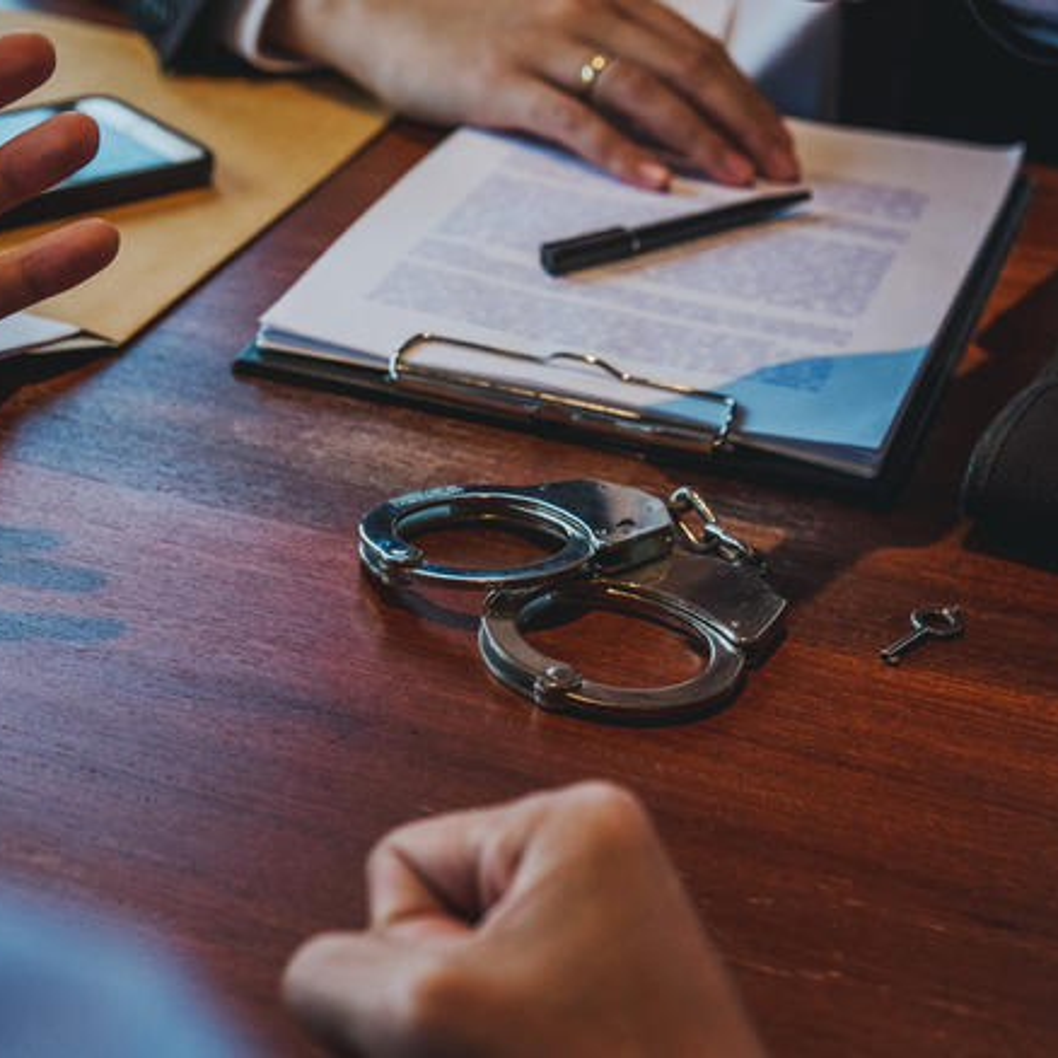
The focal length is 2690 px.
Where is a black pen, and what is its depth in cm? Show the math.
Location: (660, 233)
Edges: (544, 262), (810, 196)
Span in pixels = √((810 - 544)² + (262 - 196)²) = 274 px
True span ≈ 10.0 cm
Distance from the camera = focal length × true span / span in pixels = 2690 × 10.0 / 274 = 98.2 cm
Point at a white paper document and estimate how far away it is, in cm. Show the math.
Location: (677, 305)
Edges: (293, 291), (960, 283)
Span in pixels = √((960 - 293)² + (291 - 283)²) = 667 px
True span ≈ 23.8 cm
Distance from the camera = focal length × true span / span in pixels = 2690 × 23.8 / 667 = 96.0 cm
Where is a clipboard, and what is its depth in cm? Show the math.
Location: (682, 436)
Edges: (240, 370), (950, 378)
Span in pixels = √((950 - 240)² + (378 - 370)²) = 710 px
True span ≈ 23.4 cm
Distance from the camera = focal length × true span / span in pixels = 2690 × 23.4 / 710 = 88.7 cm
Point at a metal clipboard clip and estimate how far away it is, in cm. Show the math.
Location: (564, 402)
Edges: (387, 361), (733, 428)
Span in pixels = √((733 - 387)² + (428 - 361)²) = 352 px
True span ≈ 11.6 cm
Distance from the camera = focal length × true span / span in pixels = 2690 × 11.6 / 352 = 88.6 cm
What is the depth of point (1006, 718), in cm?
76.5
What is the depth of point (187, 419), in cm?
88.5
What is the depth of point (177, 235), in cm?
100.7
